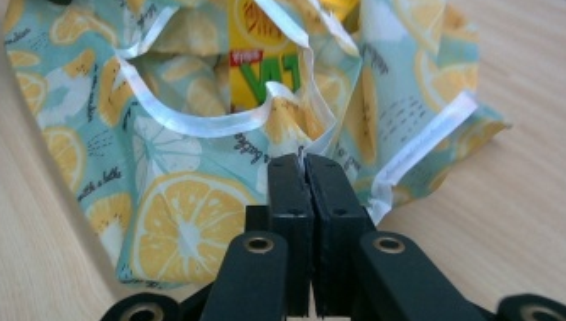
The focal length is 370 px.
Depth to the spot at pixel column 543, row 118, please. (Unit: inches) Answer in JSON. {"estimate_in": 11.7}
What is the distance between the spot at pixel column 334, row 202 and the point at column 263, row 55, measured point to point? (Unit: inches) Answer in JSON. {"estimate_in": 5.0}
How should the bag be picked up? Grip it by its pale straps and lift gently, keeping the opening upward so the contents don't fall out.
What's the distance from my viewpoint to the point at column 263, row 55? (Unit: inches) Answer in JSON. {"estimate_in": 7.6}
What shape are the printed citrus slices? They are mostly round, with wedge-like segments inside.
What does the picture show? A black gripper is in front of a light blue bag with a citrus print, which has a yellow package inside and lies on a pale wood-look surface.
